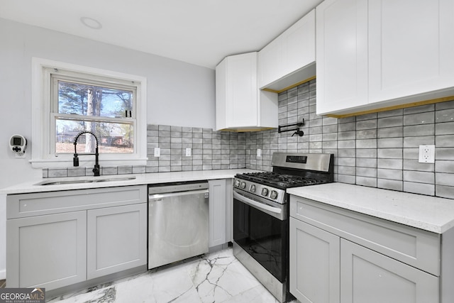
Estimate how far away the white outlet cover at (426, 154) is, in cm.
123.2
